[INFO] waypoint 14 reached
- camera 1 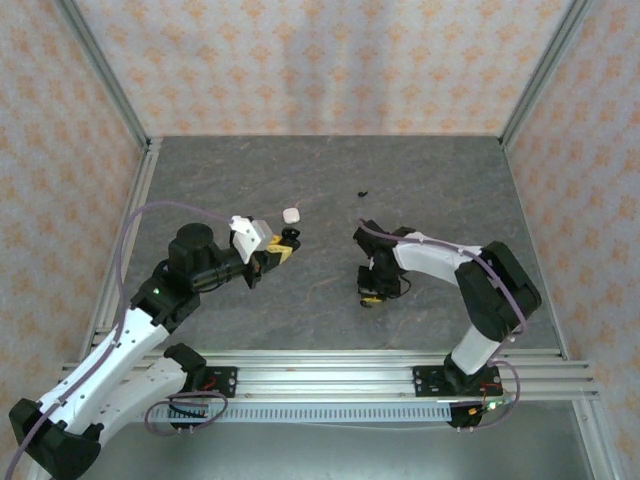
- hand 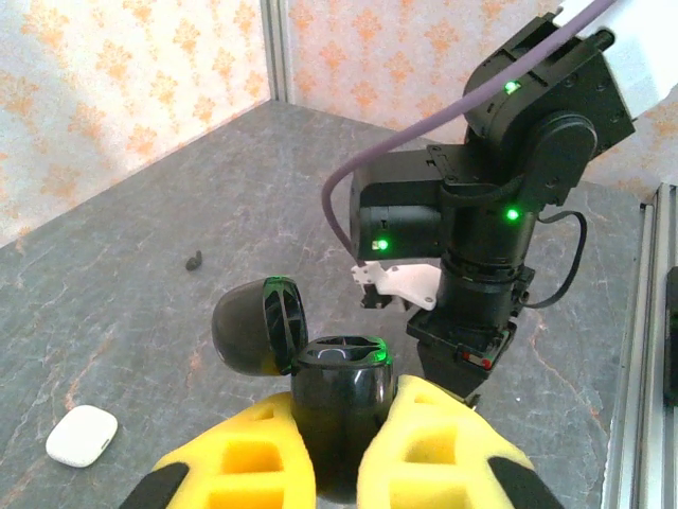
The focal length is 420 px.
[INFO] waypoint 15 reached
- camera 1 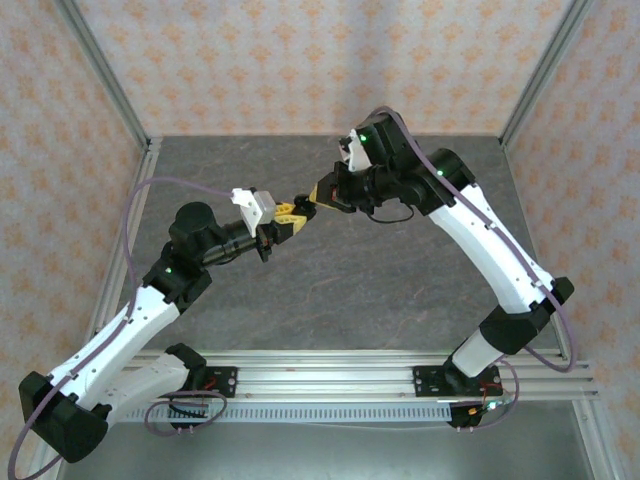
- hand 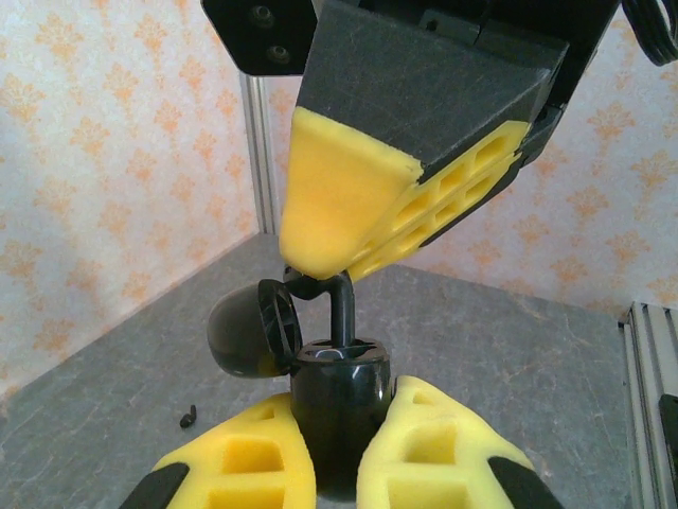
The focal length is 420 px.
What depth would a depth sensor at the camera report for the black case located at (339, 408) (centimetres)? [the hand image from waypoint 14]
7.7
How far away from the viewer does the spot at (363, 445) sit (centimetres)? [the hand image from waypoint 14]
7.7
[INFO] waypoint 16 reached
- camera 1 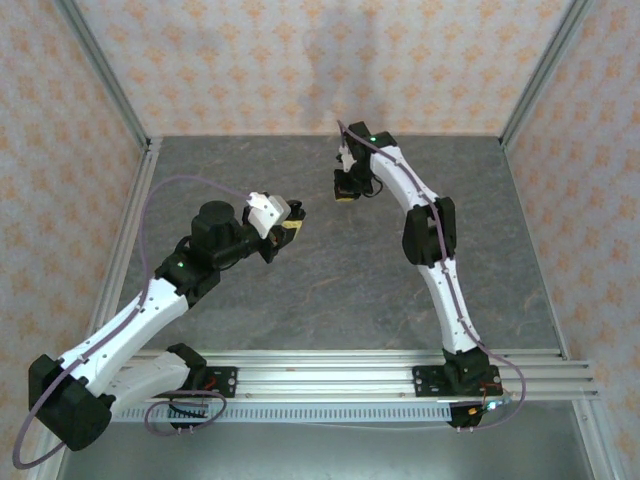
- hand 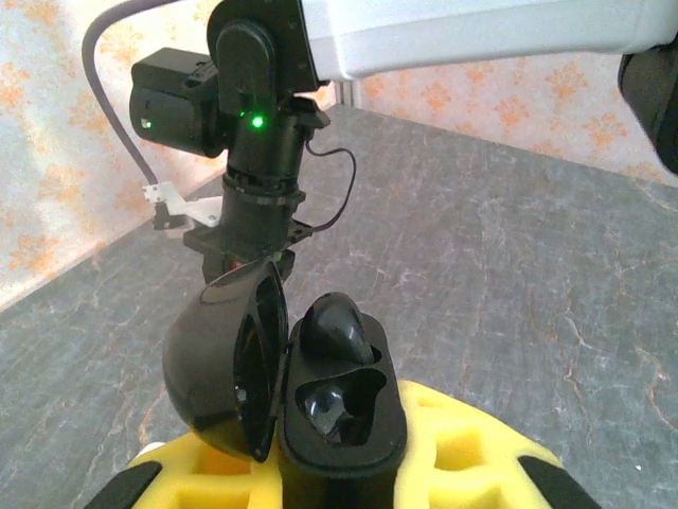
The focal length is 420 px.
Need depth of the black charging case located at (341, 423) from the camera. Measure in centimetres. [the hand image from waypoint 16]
7.4
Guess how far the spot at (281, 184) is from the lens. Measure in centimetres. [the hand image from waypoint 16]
30.9
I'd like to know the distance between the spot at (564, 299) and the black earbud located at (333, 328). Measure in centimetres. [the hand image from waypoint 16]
44.4
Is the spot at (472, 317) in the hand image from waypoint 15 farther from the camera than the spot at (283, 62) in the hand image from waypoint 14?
No.
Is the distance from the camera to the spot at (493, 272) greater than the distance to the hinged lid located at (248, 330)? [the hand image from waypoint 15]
Yes.
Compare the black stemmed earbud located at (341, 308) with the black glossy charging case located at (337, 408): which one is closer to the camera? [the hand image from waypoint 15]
black glossy charging case
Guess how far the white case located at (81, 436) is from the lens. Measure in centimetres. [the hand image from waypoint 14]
33.8
